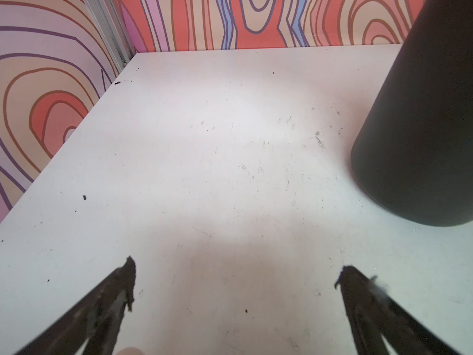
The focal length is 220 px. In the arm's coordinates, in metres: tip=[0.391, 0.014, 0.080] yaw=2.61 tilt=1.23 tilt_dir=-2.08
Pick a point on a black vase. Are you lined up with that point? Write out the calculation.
Black vase: at (446, 118)
Spot straight below the gripper: (240, 313)
Offset right in the image ≈ 0.118 m
Offset up in the image ≈ 0.067 m
Image right, in the arm's axes = (cos(yaw), sin(yaw)) = (cos(2.61), sin(2.61)) = (-0.862, 0.507)
Image up, in the arm's axes = (-sin(yaw), cos(yaw)) = (-0.507, -0.862)
Move = offset right × image right + offset up × image up = 0.118 × (-0.862, 0.507) + 0.067 × (-0.507, -0.862) = (-0.136, 0.002) m
Target = tip + move = (0.391, 0.014) + (-0.136, 0.002) = (0.255, 0.016) m
Distance to move = √((-0.136)² + 0.002²) = 0.136 m
Lined up (within 0.02 m)? 0.136 ≥ 0.02, so no
